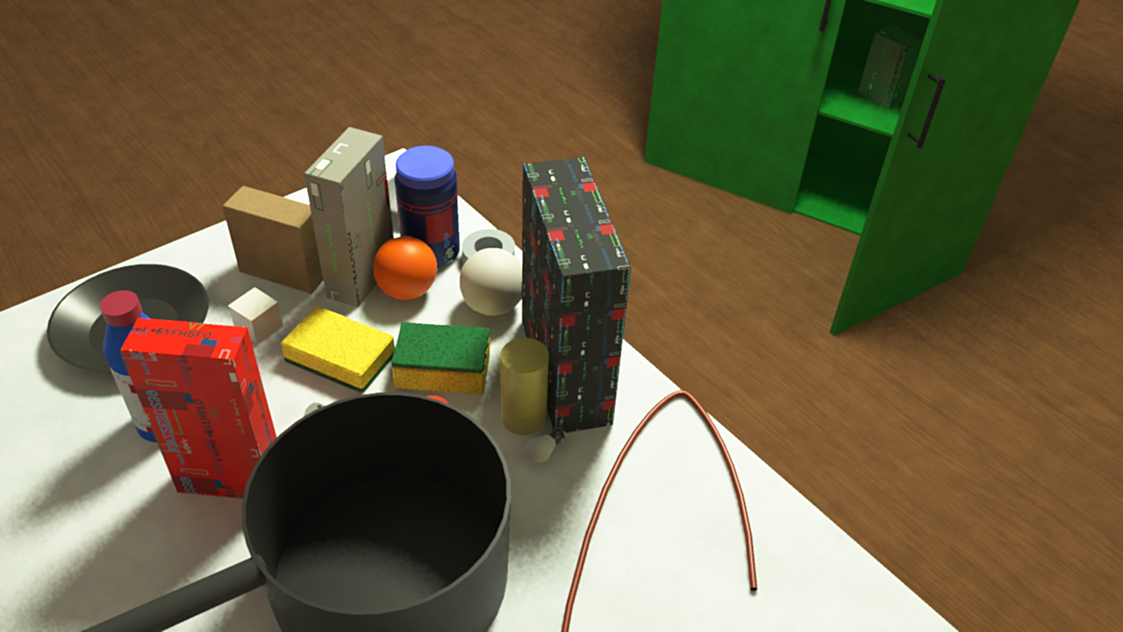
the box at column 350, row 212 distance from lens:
97.1 cm
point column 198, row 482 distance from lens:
86.2 cm
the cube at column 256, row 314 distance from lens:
98.8 cm
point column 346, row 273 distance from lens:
101.7 cm
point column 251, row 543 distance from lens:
72.1 cm
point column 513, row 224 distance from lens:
249.2 cm
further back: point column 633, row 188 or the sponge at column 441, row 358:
Point column 633, row 188
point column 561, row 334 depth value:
84.1 cm
